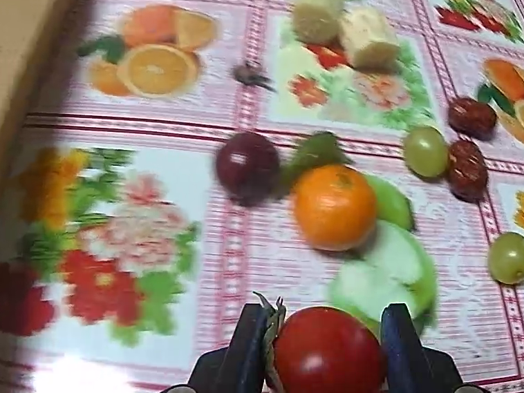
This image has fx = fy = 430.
Q: Of the green grape near <423, 148> and the red tomato near <331, 365>, how many sit further right in the photo than the red tomato near <331, 365>: one or none?
[1] one
[2] none
A: [1]
Q: If the red tomato near <331, 365> were nudged slightly rightward in the image, would it get farther sideways from the green grape near <423, 148>?
[1] no
[2] yes
A: [1]
Q: If pixel size alone were used to judge real size, would that method underestimate or overestimate the green grape near <423, 148> relative to the red tomato near <331, 365>?
[1] overestimate
[2] underestimate
A: [2]
